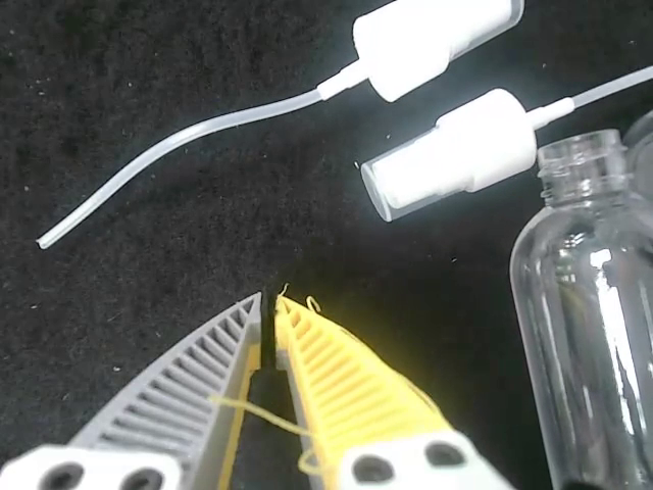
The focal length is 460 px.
| the point at column 623, row 109 depth from viewpoint | 15.6 cm. |
| camera range to the point at column 434, row 204 | 16.2 cm. |
| the point at column 341, row 440 vs the point at column 71, row 316 farther | The point at column 71, row 316. |
